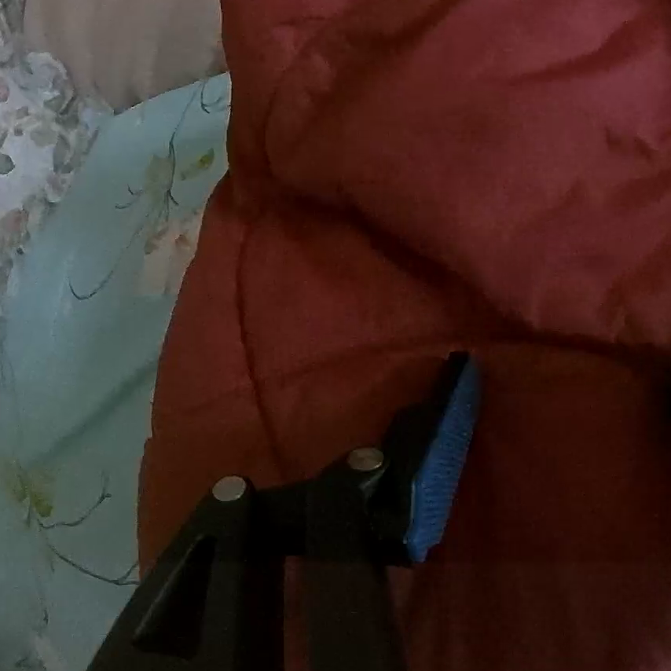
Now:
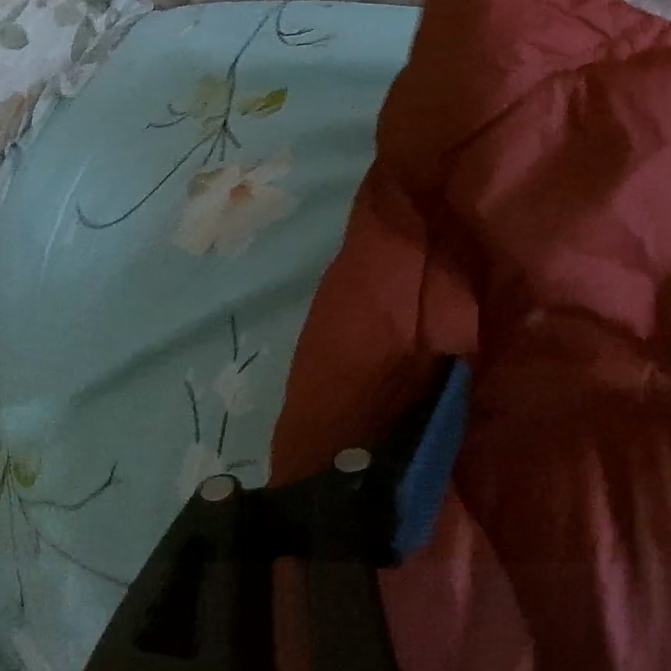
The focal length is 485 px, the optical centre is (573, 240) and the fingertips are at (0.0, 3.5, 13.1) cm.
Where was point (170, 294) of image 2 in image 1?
[137, 334]
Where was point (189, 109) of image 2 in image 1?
[143, 187]
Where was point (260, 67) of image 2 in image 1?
[191, 137]
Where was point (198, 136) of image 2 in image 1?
[150, 206]
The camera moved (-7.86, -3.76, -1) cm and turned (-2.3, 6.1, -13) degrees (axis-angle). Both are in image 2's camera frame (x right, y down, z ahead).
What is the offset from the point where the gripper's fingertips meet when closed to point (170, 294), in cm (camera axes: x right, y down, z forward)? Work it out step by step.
In image 1: (137, 334)
Lens distortion: too large to triangulate
Depth by eye ≈ 16.8 cm
Right of the camera ≈ -18.9 cm
Down from the camera ≈ 2.5 cm
Offset = (right, down, depth) - fingertips = (-18.9, 2.5, 16.8) - (0.0, 3.5, 13.1) = (-18.9, -1.0, 3.7) cm
Is that point where the fingertips would close? no
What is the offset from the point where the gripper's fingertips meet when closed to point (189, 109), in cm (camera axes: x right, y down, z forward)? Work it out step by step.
In image 1: (143, 187)
Lens distortion: too large to triangulate
Depth by eye ≈ 20.7 cm
Right of the camera ≈ -22.2 cm
Down from the camera ≈ -7.6 cm
Offset = (right, down, depth) - fingertips = (-22.2, -7.6, 20.7) - (0.0, 3.5, 13.1) = (-22.2, -11.1, 7.6) cm
Is that point where the fingertips would close? no
